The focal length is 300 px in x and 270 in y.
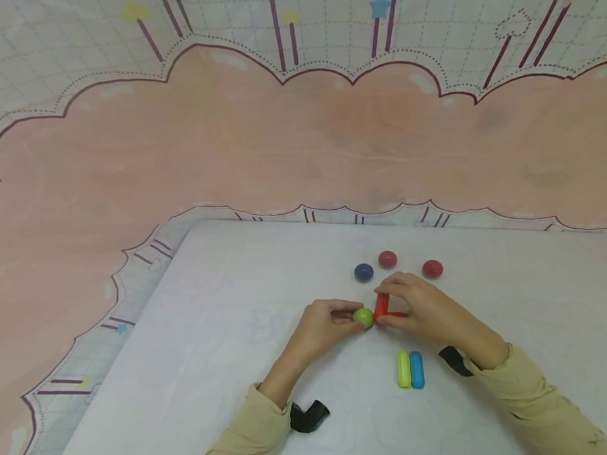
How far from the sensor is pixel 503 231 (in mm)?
567

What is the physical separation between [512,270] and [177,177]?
0.610 meters

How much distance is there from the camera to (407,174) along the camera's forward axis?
18.75 inches

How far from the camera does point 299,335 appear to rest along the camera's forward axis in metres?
0.410

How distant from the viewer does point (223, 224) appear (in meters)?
0.695

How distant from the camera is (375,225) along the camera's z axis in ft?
2.054

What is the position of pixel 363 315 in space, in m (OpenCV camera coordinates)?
(0.096, 0.153, 0.471)

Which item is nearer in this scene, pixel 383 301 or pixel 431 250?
pixel 383 301

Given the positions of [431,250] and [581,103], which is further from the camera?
[431,250]

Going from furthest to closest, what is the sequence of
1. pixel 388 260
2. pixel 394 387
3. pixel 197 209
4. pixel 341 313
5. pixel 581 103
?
1. pixel 197 209
2. pixel 388 260
3. pixel 341 313
4. pixel 394 387
5. pixel 581 103

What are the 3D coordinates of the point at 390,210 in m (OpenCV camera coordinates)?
(0.168, -0.037, 0.570)

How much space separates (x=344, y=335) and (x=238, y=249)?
0.297 metres

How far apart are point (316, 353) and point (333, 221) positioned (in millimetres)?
319

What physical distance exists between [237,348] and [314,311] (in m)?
0.155

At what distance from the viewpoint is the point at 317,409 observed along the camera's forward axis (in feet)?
1.317

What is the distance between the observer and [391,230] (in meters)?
0.616

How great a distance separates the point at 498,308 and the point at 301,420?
0.353 metres

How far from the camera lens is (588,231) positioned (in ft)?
1.722

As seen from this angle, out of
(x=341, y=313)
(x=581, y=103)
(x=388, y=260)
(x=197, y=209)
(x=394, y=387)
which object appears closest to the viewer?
(x=581, y=103)

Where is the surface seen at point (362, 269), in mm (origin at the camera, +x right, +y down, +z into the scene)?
(107, 84, 533)

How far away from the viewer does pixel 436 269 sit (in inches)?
20.15

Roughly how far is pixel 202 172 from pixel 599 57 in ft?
1.798

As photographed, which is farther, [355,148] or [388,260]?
[388,260]
